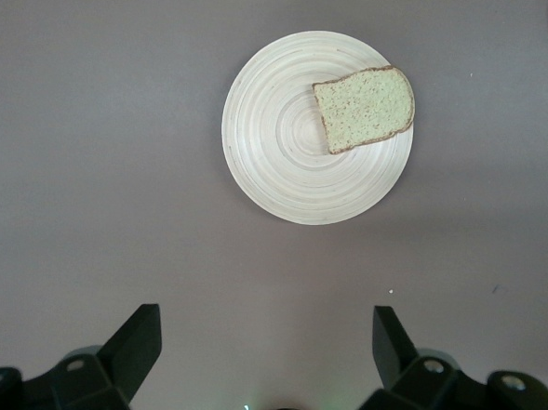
Would you say the shiny silver screw at (511, 381) is less than 8.4 inches from the gripper's fingertips? Write 1 for yes and 0 for no.
Answer: 1
